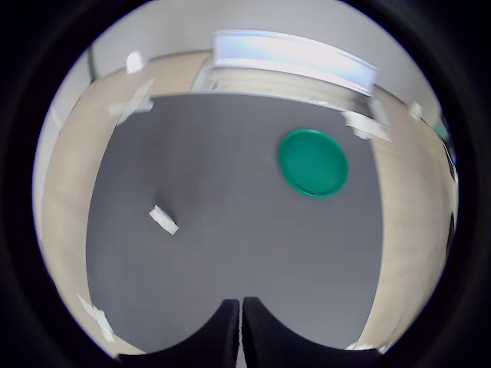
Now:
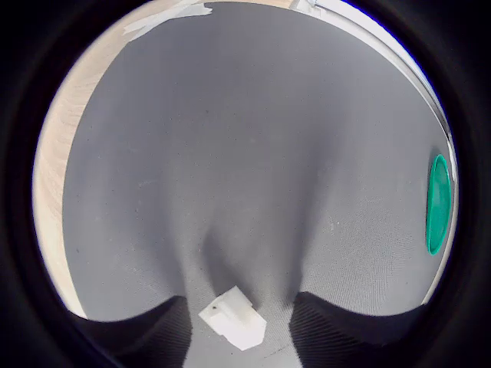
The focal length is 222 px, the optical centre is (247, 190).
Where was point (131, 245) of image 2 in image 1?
[129, 208]
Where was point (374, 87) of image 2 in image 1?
[224, 122]
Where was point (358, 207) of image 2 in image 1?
[210, 176]
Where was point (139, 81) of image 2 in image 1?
[128, 147]
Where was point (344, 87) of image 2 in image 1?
[204, 131]
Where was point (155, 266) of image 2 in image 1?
[137, 214]
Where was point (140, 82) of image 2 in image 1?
[129, 148]
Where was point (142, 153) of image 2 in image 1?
[133, 174]
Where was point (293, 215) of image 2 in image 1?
[182, 184]
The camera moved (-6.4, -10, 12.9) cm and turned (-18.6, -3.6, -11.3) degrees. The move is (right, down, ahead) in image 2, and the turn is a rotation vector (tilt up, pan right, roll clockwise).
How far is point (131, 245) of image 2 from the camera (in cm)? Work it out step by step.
In image 1: (129, 208)
Lens distortion: too large to triangulate
Depth ≈ 8.3 cm
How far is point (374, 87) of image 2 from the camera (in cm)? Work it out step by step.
In image 1: (224, 122)
Lens distortion: too large to triangulate
Depth ≈ 8.6 cm
